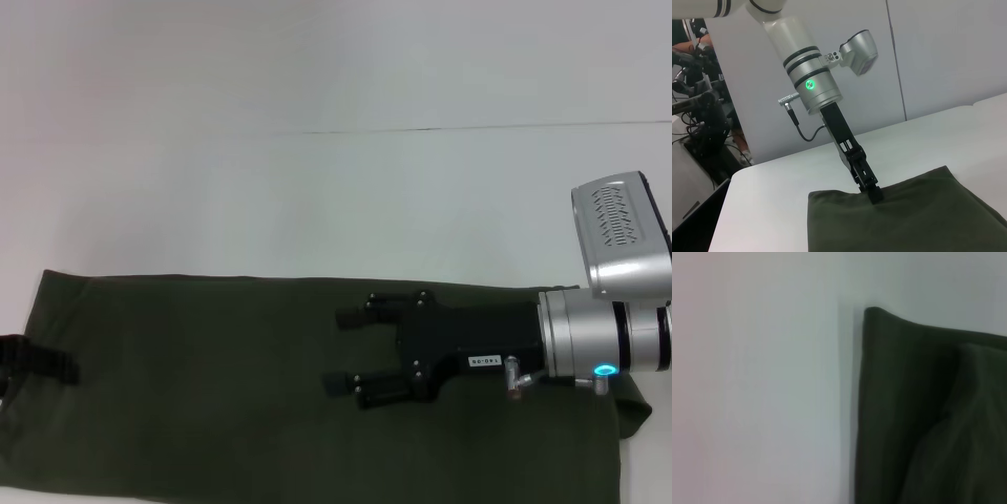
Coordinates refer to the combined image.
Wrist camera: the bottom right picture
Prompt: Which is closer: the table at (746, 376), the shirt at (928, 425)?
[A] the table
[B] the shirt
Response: A

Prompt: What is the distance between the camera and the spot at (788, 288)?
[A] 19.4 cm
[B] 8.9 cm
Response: A

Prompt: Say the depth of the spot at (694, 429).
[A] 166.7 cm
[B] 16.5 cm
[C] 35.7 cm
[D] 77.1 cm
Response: B

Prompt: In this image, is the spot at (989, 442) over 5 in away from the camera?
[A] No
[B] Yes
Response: B

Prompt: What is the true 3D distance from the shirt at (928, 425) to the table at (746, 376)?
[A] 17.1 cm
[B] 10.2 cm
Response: B

